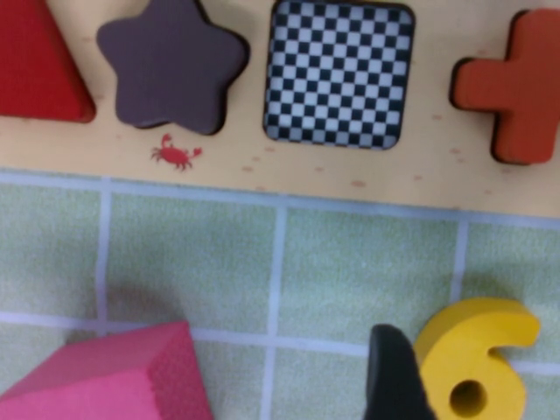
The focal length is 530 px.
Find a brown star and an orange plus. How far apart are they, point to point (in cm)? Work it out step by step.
Brown star: pixel (171, 62), depth ≈ 13.3 cm
Orange plus: pixel (516, 83), depth ≈ 12.6 cm
Gap in the image plane ≈ 8.3 cm
Depth gap = 13.3 - 12.6 = 0.7 cm
Distance = √(gap in the image plane² + depth gap²) = √(8.3² + 0.7²) = 8.3 cm
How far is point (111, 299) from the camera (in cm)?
15.7
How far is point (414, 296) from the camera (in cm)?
15.5
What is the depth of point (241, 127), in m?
0.140
